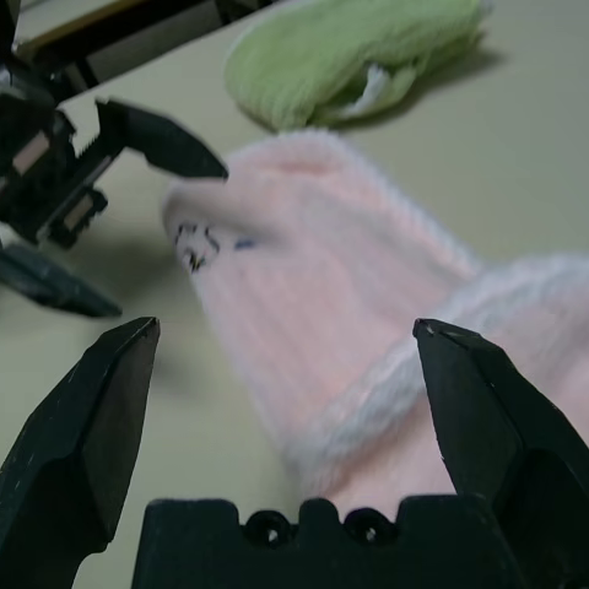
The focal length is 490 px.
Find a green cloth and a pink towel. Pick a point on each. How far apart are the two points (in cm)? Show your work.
Green cloth: at (302, 70), depth ≈ 32.6 cm
Pink towel: at (315, 264), depth ≈ 23.8 cm
Difference across the image ≈ 13.6 cm
Depth difference = 32.6 - 23.8 = 8.8 cm
Distance = sqrt(difference across the image^2 + depth difference^2) = sqrt(13.6^2 + 8.8^2) = 16.2 cm
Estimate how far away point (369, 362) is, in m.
0.185
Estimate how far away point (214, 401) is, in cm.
20.6
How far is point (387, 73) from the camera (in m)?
0.323
